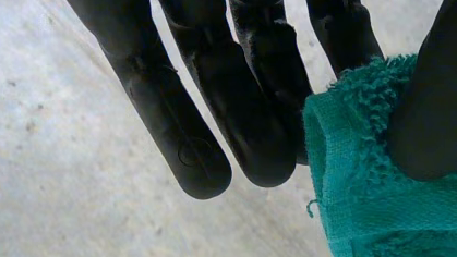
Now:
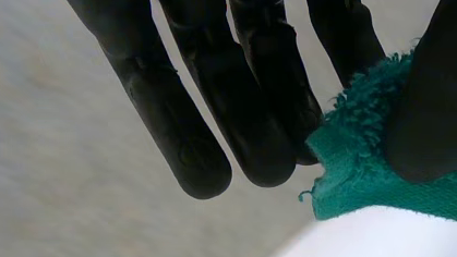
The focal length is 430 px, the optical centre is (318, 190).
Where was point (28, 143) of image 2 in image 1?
out of view
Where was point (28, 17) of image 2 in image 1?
out of view
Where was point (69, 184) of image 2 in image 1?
out of view
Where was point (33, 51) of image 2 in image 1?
out of view
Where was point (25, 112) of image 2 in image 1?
out of view
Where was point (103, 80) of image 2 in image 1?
out of view
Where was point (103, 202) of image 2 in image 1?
out of view
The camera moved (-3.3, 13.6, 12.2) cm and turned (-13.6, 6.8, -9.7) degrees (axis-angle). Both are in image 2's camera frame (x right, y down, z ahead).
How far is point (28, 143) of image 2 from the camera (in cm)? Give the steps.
Same point in image 1: out of view, so can't triangulate
Depth by eye ≈ 55.7 cm
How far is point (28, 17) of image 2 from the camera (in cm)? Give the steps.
Same point in image 1: out of view, so can't triangulate
Depth by eye ≈ 55.3 cm
